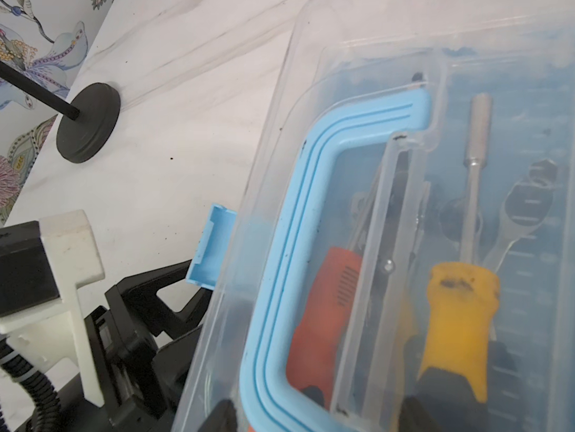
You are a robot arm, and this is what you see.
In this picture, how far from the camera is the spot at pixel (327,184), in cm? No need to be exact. Estimated at 14 centimetres.
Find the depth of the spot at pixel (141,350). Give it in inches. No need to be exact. I'd estimate 8 inches.
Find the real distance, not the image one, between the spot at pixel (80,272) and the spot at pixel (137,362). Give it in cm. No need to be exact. Close to 6 centimetres.
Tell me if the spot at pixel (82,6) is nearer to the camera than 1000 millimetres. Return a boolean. true
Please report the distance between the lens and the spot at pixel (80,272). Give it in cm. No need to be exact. 18 centimetres, roughly.
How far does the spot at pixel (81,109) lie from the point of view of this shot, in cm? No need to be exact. It's roughly 51 centimetres from the lens.
